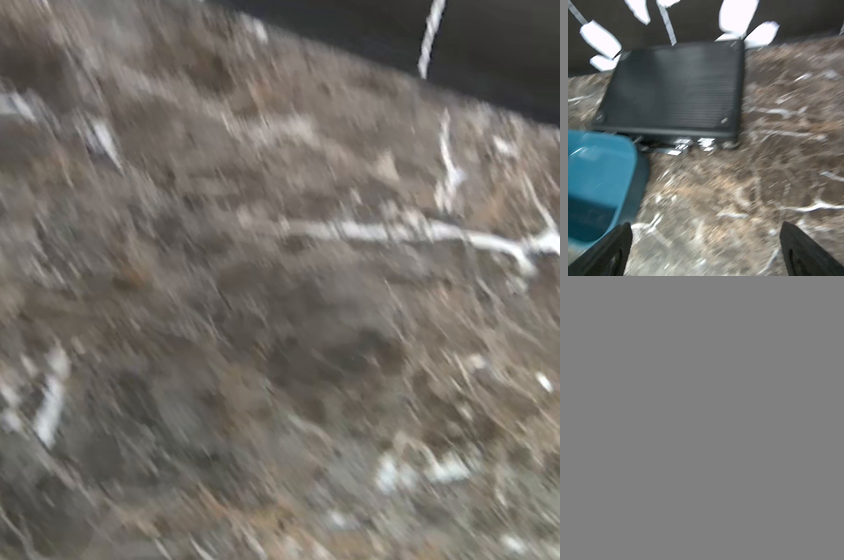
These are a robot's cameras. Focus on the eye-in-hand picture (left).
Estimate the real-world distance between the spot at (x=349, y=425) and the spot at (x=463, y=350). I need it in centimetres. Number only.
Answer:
7.2
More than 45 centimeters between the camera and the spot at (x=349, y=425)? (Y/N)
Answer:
N.
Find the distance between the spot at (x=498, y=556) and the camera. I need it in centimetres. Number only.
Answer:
24.1
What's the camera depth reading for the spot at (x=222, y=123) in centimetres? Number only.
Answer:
34.5
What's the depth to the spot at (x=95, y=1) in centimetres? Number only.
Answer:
37.8
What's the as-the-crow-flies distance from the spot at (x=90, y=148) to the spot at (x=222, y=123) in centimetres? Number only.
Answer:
7.1
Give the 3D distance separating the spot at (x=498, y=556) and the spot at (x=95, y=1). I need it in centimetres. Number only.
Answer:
35.8
